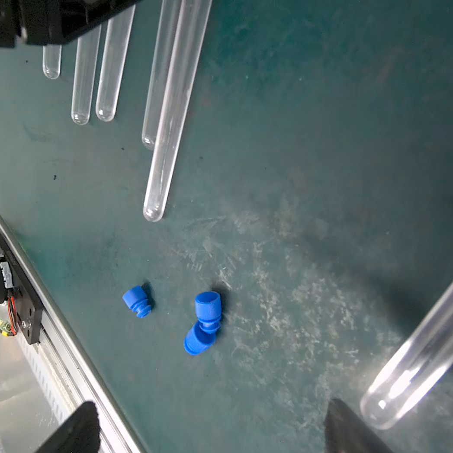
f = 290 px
lateral and vertical end effector move to the tube at pixel x=193, y=18 (inches; use signs: + is right and up) ... [0, 5]
the tube at pixel x=193, y=18 forward distance from tips along the approach axis (inches) ... 6
the bright blue plastic stopper at pixel x=207, y=301 depth along approach from the fingertips (inches) ... 3
